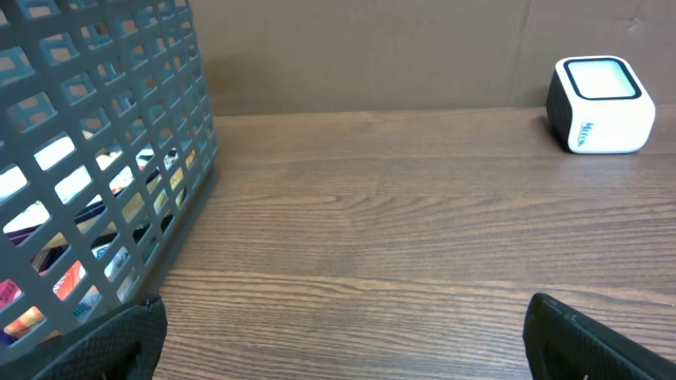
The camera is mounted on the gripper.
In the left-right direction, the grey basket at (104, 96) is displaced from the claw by 16 cm left.
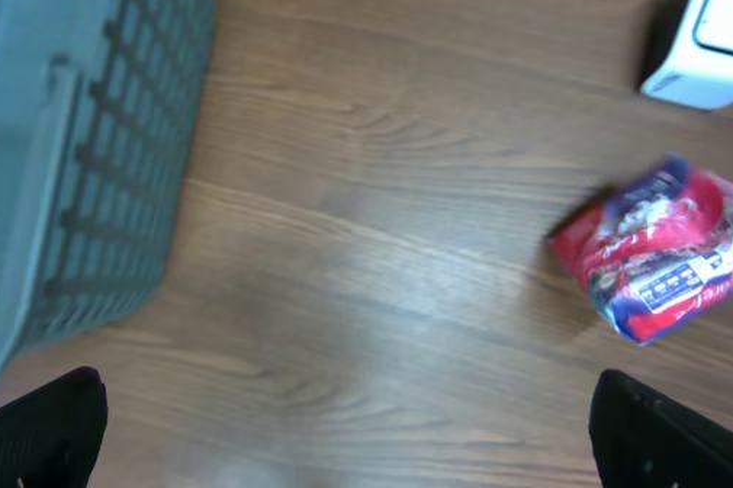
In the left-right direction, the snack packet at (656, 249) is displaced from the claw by 24 cm right.
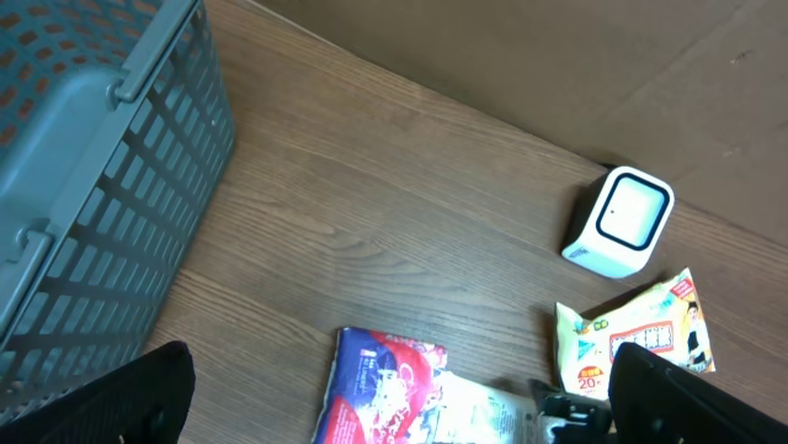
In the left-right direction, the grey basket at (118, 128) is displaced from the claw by 17 cm left.
